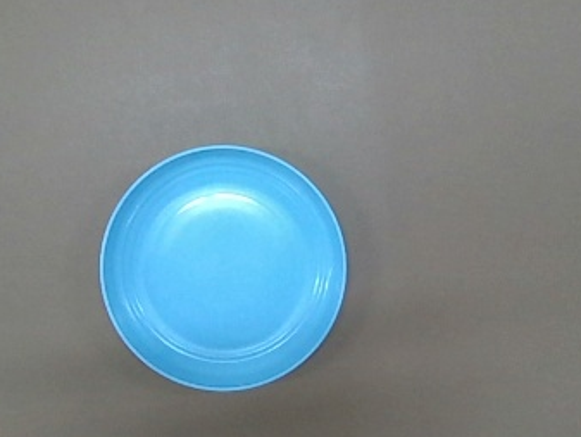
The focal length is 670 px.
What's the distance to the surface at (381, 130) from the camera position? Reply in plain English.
Maybe 22.2 inches.

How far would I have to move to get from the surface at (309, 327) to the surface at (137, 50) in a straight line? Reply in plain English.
Best guess: 10.6 inches.

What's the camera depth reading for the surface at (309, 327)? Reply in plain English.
Roughly 21.7 inches from the viewpoint.

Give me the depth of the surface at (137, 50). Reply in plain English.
Its depth is about 21.5 inches.

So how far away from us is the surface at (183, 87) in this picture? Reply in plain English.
21.7 inches or so.

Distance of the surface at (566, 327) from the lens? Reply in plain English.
Somewhere near 22.9 inches.

